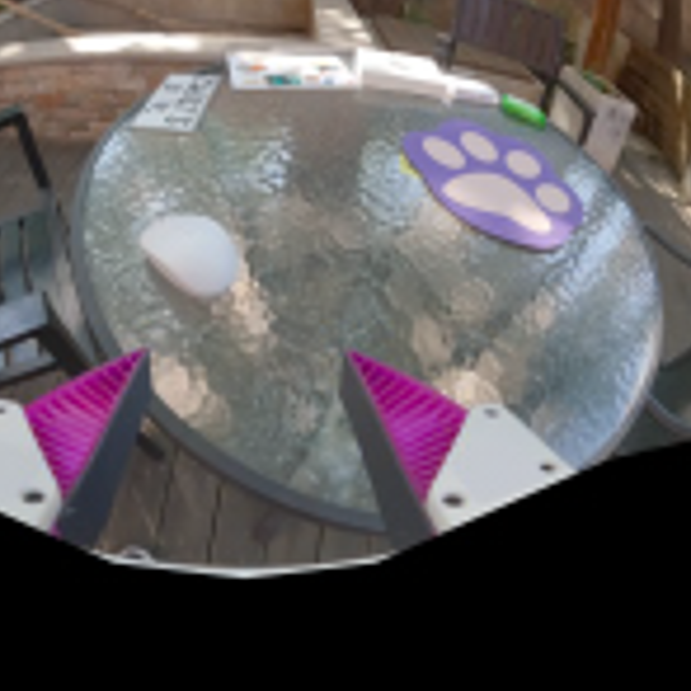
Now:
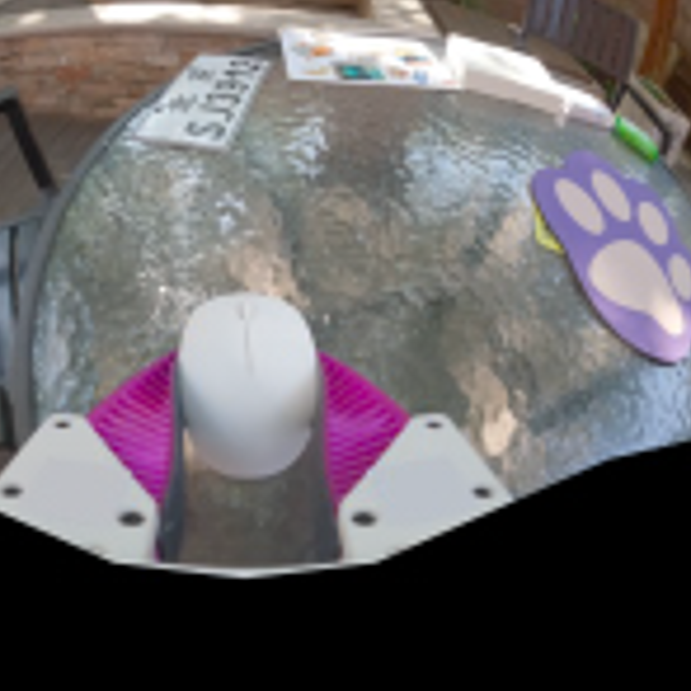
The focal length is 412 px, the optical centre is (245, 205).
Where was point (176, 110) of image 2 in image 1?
[157, 110]
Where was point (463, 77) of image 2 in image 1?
[360, 77]
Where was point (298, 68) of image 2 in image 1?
[239, 80]
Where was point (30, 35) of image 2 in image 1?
[11, 64]
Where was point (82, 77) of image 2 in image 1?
[58, 103]
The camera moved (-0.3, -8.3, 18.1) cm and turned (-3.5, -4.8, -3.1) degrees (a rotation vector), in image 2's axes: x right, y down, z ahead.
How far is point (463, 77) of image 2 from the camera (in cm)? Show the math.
Match in image 1: (360, 77)
Lens distortion: too large to triangulate
Depth by eye ≈ 42.1 cm
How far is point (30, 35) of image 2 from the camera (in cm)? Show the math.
Match in image 1: (11, 64)
Lens distortion: too large to triangulate
Depth by eye ≈ 146.9 cm
